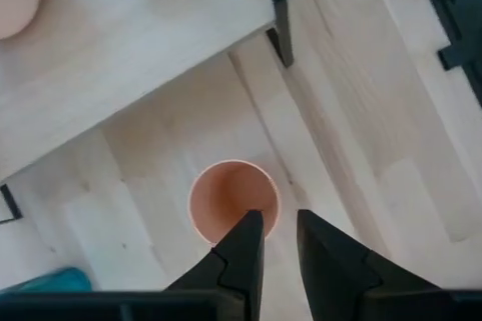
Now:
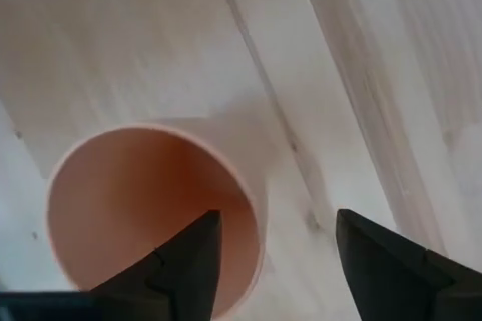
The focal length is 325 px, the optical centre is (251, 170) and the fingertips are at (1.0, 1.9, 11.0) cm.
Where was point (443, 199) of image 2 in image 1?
[378, 211]
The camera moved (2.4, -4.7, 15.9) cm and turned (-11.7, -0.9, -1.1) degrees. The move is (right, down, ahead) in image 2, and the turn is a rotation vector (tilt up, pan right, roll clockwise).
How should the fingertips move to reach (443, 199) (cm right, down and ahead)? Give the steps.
In image 1: (378, 211)
Lens distortion: small
Without the rotation = (378, 211) rotated by (11.7, 0.9, 1.1) degrees = (383, 147)
Parallax in x = 383 - 443 = -60 px
Pixels from centre = 383 - 251 = 132 px
Depth = (focal length * move right - pixels from centre * move ahead) / parallax = (325 * 2.4 - 132 * 15.9) / (-60) = (780 - 2098.8) / (-60) = -1318.8 / (-60) = 22.0 cm
Right of the camera ≈ 13.2 cm
Down from the camera ≈ 2.0 cm
From the fingertips = (right, down, depth) - fingertips = (13.2, 2.0, 22.0) - (1.0, 1.9, 11.0) = (12.2, 0.1, 11.0) cm
Would closing now pinch that exact spot? no
